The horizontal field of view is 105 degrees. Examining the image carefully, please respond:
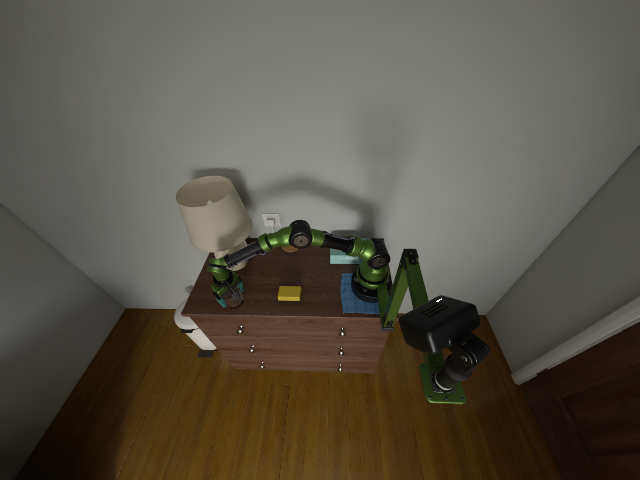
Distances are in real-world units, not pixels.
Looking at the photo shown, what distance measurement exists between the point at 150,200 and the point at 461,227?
151.4 cm

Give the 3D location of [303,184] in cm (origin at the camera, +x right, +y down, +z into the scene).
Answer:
(-7.2, -24.3, 108.4)

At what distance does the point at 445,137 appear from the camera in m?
0.91

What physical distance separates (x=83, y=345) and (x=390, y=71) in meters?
2.34

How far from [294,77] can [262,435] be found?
172.9 centimetres

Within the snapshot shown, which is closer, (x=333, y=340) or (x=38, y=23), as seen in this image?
(x=38, y=23)

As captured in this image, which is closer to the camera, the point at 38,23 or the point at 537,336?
the point at 38,23

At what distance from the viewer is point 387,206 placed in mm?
1150

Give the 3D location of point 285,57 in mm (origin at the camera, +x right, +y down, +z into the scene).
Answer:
(-106, -561, 761)

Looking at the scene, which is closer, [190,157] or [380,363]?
[190,157]

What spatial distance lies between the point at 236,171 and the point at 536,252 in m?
1.58

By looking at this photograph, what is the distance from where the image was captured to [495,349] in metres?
1.65

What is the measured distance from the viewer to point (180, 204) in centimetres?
86.4

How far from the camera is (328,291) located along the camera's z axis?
3.546 feet

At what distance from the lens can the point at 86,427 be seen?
143.5cm

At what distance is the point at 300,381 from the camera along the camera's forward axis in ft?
5.12

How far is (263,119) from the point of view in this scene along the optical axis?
89.5 centimetres

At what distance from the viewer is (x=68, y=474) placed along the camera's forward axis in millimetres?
1296

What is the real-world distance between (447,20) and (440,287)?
4.447 feet

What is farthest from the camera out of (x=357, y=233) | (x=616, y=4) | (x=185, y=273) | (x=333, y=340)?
(x=185, y=273)

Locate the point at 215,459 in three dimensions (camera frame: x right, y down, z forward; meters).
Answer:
(-0.554, 1.165, 1.314)

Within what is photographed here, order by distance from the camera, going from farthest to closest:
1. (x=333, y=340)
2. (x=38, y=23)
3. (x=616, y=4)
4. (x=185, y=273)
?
(x=185, y=273) > (x=333, y=340) > (x=38, y=23) > (x=616, y=4)

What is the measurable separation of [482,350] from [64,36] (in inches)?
51.35
